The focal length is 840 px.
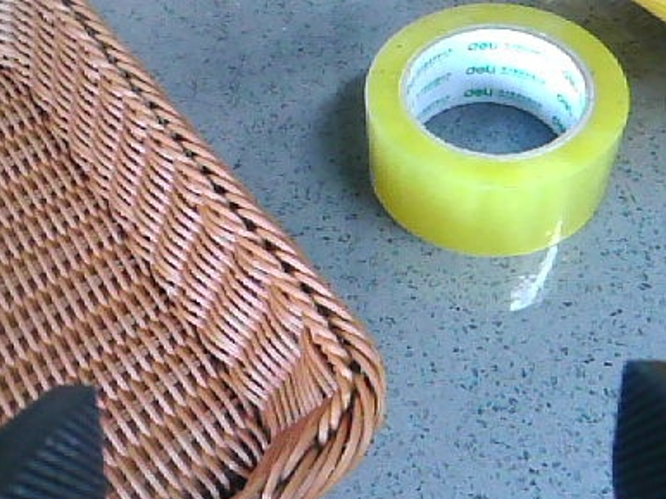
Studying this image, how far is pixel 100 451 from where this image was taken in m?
0.11

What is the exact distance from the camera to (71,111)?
38.9 cm

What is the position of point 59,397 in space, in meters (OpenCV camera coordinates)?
(-0.032, 0.017, 0.102)

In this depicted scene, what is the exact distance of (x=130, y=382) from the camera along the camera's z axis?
1.079 feet

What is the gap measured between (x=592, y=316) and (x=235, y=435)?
0.15 m

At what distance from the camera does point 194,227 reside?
326 mm

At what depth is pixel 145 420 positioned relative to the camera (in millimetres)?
322

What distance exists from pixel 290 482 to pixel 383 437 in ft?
0.26

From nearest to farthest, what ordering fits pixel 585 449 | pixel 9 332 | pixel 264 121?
pixel 585 449 < pixel 9 332 < pixel 264 121

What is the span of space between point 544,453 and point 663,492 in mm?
227

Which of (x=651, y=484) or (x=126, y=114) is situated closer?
(x=651, y=484)

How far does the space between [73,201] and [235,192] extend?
107mm

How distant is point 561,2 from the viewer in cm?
44.7

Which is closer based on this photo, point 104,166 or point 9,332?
point 9,332

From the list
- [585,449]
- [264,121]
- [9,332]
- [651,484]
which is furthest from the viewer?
[264,121]

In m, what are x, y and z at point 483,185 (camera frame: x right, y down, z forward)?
(0.059, -0.025, 0.325)

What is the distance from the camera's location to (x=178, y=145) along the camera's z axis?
0.33 metres

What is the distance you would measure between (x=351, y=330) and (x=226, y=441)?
73 mm

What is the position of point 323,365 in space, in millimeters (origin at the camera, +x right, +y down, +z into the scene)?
(-3, 37, 274)

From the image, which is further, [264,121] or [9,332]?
[264,121]

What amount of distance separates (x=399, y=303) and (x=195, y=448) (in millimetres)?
99

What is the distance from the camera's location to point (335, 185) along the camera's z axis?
0.39 m

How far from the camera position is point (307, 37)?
0.45 meters
